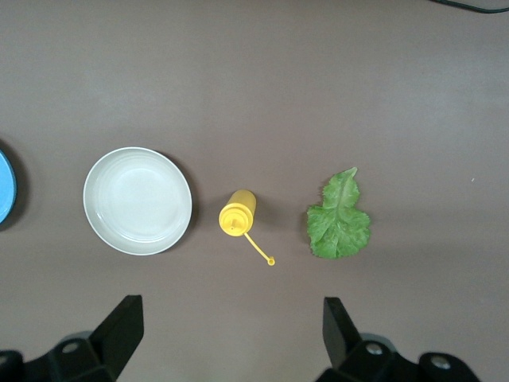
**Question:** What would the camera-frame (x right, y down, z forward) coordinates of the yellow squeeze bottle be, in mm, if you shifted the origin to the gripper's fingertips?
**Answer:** [-15, -30, 252]

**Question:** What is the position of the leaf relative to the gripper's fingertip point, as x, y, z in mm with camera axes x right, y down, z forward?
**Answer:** [156, 9, 382]

